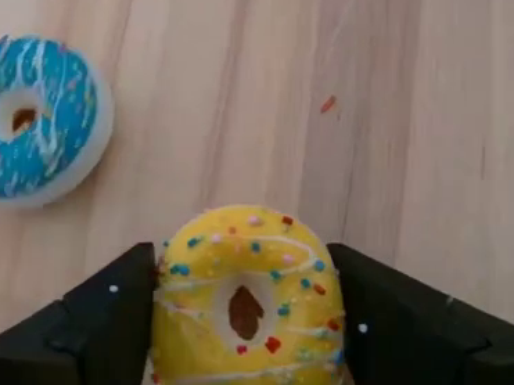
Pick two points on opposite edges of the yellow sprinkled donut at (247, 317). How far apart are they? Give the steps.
Physical span: about 3.8 cm
Opposite edges: (154, 317), (343, 322)
Apparent span = sqrt((343 - 154)^2 + (322 - 317)^2) = 189 px
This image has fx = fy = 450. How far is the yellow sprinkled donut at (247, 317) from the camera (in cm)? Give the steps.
Depth = focal length * physical span / apparent span = 450 * 3.8 / 189 = 9.0 cm
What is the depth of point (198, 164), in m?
0.121
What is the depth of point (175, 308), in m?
0.091
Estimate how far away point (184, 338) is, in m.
0.090
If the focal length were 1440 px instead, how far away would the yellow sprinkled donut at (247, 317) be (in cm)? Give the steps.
Depth = focal length * physical span / apparent span = 1440 * 3.8 / 189 = 29.0 cm
